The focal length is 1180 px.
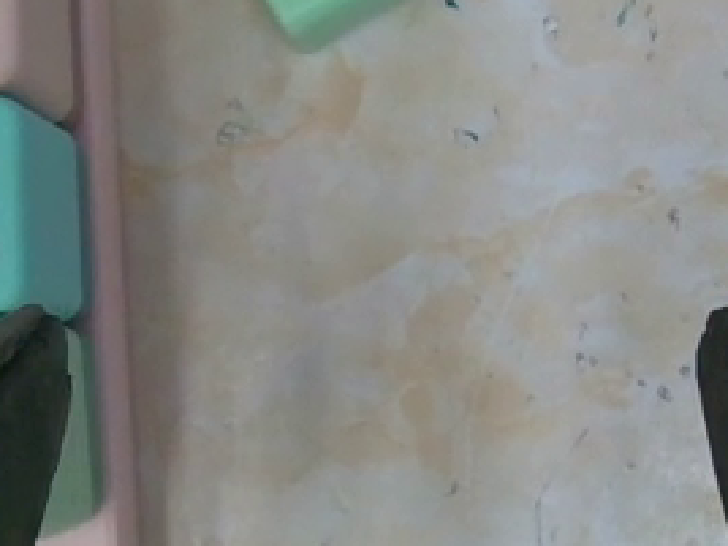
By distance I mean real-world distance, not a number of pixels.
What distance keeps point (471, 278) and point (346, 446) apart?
50mm

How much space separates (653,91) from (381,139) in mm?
69

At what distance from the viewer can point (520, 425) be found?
282 millimetres

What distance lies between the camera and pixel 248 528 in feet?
0.931

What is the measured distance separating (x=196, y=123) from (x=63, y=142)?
0.060 meters

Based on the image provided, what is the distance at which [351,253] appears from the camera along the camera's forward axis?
28.8 cm

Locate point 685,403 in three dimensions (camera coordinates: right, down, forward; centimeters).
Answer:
(7.7, 3.1, 28.1)

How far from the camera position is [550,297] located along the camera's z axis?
0.285 meters

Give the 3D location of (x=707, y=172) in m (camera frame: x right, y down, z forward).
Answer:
(0.085, -0.025, 0.285)

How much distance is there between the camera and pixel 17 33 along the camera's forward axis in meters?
0.222

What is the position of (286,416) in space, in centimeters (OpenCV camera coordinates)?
(-1.8, 3.4, 28.6)

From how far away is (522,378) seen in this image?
28.3cm

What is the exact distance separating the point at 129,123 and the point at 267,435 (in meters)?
0.084

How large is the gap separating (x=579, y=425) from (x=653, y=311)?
3.3 centimetres

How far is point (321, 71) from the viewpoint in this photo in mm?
292

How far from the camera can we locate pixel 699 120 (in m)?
0.286

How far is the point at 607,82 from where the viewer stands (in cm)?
28.8

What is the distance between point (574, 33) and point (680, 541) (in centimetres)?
12.5
